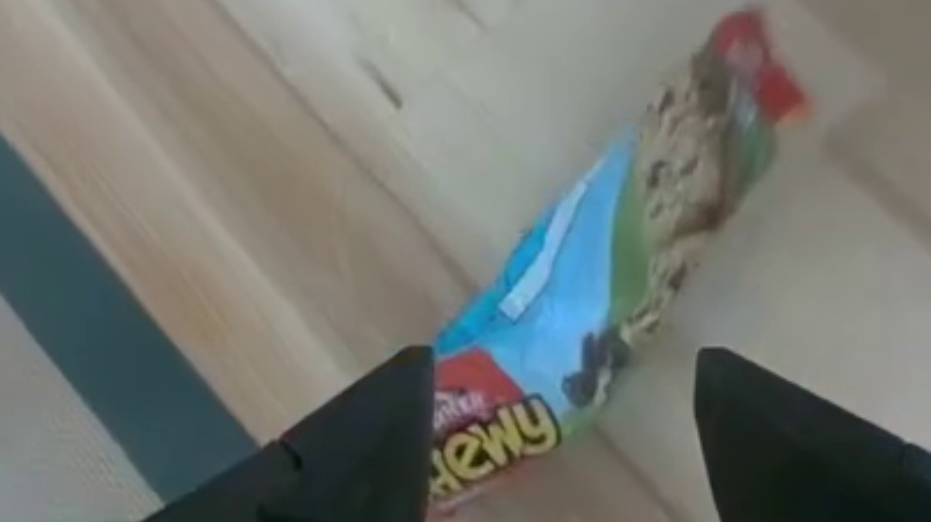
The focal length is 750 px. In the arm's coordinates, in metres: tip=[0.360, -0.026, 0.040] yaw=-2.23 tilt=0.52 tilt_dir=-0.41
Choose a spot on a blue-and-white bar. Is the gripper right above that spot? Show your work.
Blue-and-white bar: at (629, 278)
Where the gripper would land: (577, 370)
Gap right in the picture ≈ 0.010 m
Gap up in the picture ≈ 0.018 m
Picture right, in the arm's axes = (cos(yaw), sin(yaw)) = (cos(-2.23), sin(-2.23)) = (-0.612, -0.790)
Picture up, in the arm's axes = (-sin(yaw), cos(yaw)) = (0.790, -0.612)
Move = gap right * picture right + gap up * picture up = 0.010 * (-0.612, -0.790) + 0.018 * (0.790, -0.612) = (0.008, -0.019) m
New position = tip + move = (0.360, -0.026) + (0.008, -0.019) = (0.368, -0.045) m
Length of the move = sqrt(0.008^2 + (-0.019)^2) = 0.021 m
Lined up (within 0.02 m)? 0.021 >= 0.02, so no
